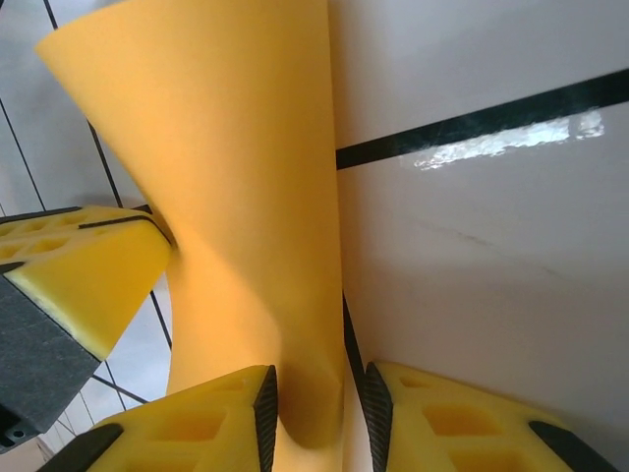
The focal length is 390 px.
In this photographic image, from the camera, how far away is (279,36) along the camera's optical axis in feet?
0.233

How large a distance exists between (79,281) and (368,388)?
0.269 feet

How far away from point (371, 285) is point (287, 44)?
0.051 m

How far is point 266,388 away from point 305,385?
1.7 cm

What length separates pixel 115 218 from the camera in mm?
125

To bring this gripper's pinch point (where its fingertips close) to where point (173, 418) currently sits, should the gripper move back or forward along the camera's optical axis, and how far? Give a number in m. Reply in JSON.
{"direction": "back", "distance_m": 0.025}

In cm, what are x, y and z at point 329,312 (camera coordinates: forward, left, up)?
(8.7, -0.3, -1.6)

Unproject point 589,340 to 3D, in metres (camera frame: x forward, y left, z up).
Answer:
(0.061, -0.044, -0.016)

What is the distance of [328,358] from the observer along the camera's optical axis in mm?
90

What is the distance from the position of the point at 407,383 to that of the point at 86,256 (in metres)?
0.091

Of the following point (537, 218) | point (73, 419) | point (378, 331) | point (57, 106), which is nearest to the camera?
point (537, 218)

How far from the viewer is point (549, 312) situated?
63 mm

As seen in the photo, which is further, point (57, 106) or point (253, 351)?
point (57, 106)

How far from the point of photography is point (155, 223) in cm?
12.7

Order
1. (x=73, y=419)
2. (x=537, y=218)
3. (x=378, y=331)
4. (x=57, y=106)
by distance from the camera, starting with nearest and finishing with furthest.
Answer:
(x=537, y=218)
(x=378, y=331)
(x=57, y=106)
(x=73, y=419)

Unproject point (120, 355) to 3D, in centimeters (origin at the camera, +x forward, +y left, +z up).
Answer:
(21.5, 10.8, -6.4)

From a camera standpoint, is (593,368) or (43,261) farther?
(43,261)

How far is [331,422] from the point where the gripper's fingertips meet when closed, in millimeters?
12

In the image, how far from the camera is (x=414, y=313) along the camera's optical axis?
8.0 cm

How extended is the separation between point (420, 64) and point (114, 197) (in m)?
0.133

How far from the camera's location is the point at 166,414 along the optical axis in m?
0.067

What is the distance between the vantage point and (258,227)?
3.41 inches

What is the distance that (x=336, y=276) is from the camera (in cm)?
8.5

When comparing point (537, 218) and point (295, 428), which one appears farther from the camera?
point (295, 428)

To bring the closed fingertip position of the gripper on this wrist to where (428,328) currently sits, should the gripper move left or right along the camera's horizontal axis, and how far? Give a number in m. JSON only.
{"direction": "right", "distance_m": 0.021}

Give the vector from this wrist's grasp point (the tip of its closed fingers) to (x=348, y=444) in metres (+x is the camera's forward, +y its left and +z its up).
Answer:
(0.012, -0.007, -0.021)

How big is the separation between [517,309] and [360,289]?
0.033 meters
